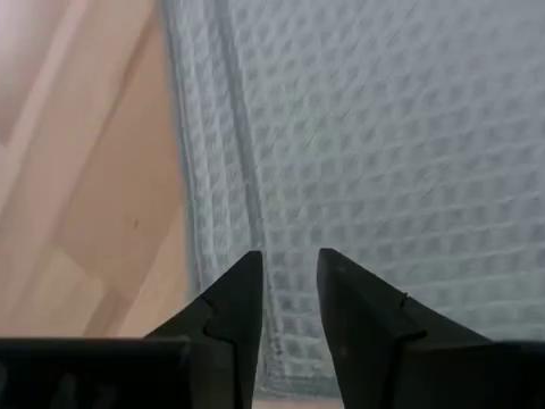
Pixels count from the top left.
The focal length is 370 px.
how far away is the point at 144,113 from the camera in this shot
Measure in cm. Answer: Roughly 14.7 centimetres from the viewpoint.
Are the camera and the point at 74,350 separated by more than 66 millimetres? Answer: No
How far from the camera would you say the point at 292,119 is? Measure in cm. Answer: Around 13.5 centimetres.
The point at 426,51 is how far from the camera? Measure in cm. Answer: Maybe 12.6 centimetres.
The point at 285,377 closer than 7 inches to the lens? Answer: Yes
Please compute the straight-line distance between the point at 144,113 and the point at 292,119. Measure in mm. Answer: I'd say 61 millimetres.
